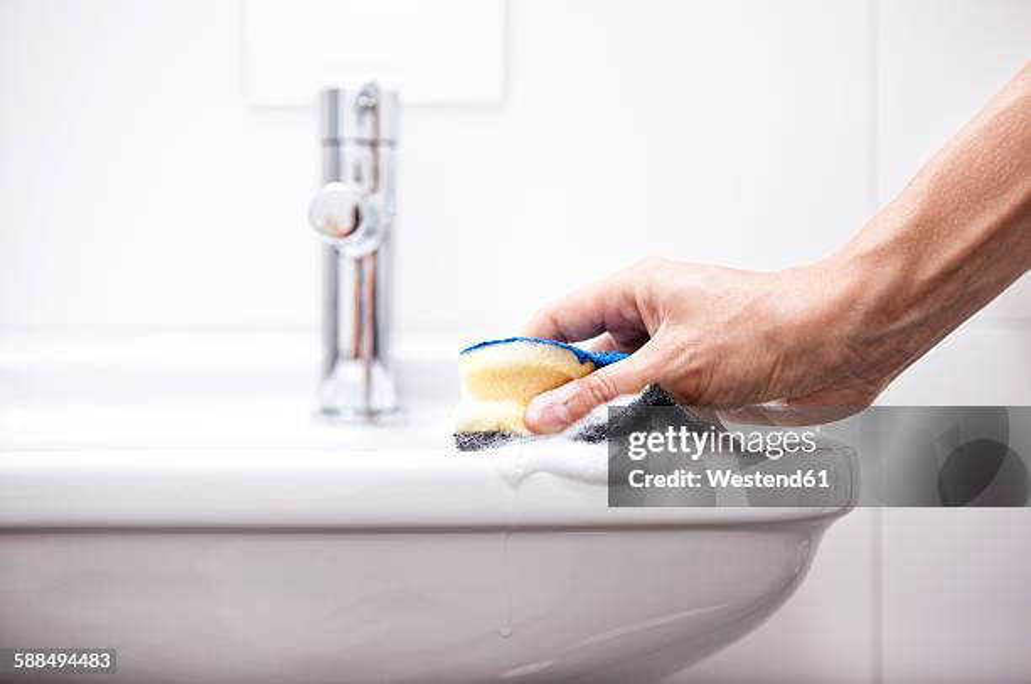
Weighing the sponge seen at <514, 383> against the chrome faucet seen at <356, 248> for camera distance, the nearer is the sponge.
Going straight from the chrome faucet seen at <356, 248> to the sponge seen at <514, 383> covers 0.23 m.
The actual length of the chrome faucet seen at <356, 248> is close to 0.17 m.
